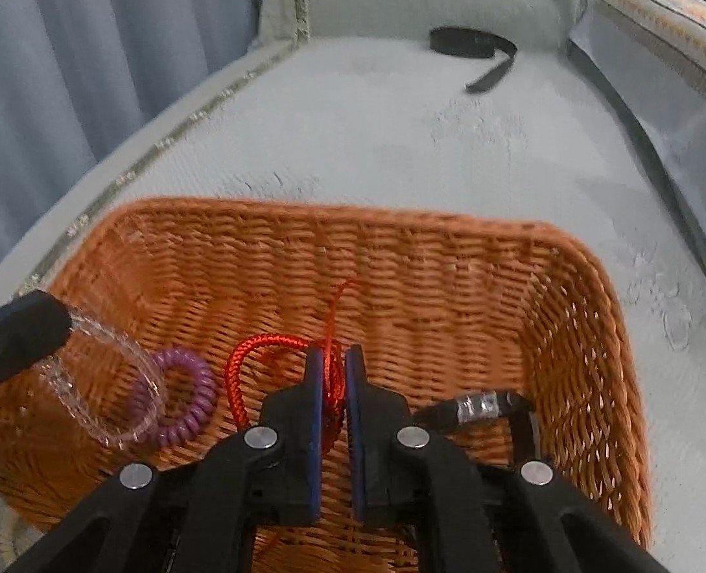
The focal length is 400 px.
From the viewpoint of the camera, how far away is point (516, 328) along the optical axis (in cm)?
20.7

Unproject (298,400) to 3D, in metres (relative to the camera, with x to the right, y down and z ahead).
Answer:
(-0.013, 0.027, 0.092)

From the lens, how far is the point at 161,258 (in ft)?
0.770

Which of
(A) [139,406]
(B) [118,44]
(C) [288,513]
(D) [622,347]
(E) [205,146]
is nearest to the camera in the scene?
(C) [288,513]

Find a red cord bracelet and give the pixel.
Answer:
(258, 348)

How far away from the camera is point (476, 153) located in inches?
14.57

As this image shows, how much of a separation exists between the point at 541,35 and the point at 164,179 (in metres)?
0.806

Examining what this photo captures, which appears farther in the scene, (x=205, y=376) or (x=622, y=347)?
(x=205, y=376)

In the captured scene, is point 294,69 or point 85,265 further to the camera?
point 294,69

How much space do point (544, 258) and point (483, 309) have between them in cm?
4.3

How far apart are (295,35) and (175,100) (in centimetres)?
34.5

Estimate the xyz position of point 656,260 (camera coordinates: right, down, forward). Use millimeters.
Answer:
(260, -17, 269)

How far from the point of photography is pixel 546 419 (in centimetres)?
16.7

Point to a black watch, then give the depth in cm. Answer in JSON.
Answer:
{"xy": [478, 406], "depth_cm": 13.5}

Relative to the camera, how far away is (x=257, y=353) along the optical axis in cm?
20.7

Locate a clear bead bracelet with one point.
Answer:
[112,433]

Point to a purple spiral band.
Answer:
(190, 393)

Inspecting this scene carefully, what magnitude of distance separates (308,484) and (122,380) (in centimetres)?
17.9

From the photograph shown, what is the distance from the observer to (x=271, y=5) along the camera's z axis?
2.528ft

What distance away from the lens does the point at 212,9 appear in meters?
0.692

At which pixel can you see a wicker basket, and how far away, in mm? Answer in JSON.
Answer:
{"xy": [336, 225], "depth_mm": 205}

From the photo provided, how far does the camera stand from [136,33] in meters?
0.524

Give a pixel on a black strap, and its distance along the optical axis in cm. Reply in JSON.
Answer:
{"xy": [472, 43], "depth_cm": 64.8}
